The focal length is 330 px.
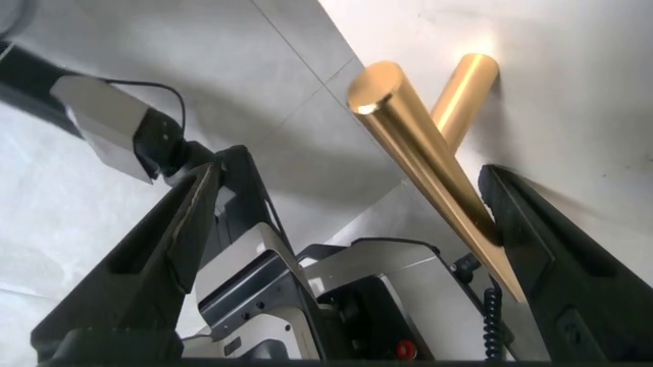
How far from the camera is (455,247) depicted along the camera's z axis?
0.805 metres

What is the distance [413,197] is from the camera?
930 millimetres

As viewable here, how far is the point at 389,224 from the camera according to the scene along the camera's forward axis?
931 millimetres
